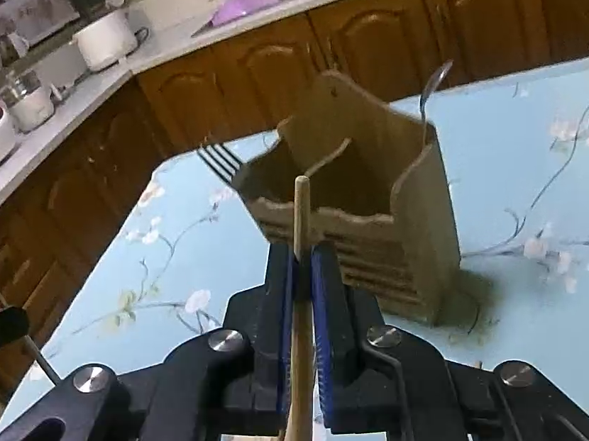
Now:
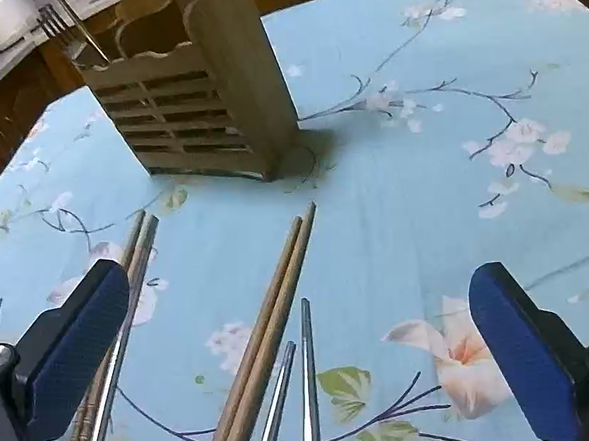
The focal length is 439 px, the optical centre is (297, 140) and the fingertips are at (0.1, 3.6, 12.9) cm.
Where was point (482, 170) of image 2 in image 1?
out of view
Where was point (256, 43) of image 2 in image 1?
[440, 199]
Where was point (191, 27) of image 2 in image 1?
[397, 204]
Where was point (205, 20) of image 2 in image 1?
[409, 196]
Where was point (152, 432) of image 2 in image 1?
out of view
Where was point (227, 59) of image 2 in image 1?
[420, 227]
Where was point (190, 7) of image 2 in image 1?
[398, 185]
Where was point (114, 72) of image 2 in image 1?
[289, 215]
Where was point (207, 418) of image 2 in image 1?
out of view
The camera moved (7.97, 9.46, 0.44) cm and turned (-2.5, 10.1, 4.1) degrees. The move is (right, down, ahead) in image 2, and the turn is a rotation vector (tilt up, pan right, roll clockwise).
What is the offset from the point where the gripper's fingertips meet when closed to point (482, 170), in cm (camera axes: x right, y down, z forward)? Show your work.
Match in image 1: out of view, so can't triangulate
Depth by eye ≈ 24.8 cm
Right of the camera ≈ 11.2 cm
Down from the camera ≈ 1.8 cm
From the fingertips = (right, down, depth) - fingertips = (11.2, 1.8, 24.8) - (0.1, 3.6, 12.9) = (11.1, -1.8, 11.9) cm
Is that point where the fingertips would close? no
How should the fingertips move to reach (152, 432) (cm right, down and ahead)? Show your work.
Match in image 1: out of view, so can't triangulate
Depth by eye ≈ 18.2 cm
Right of the camera ≈ -7.6 cm
Down from the camera ≈ 15.2 cm
From the fingertips = (right, down, depth) - fingertips = (-7.6, 15.2, 18.2) - (0.1, 3.6, 12.9) = (-7.7, 11.6, 5.3) cm
Is that point where the fingertips would close? no
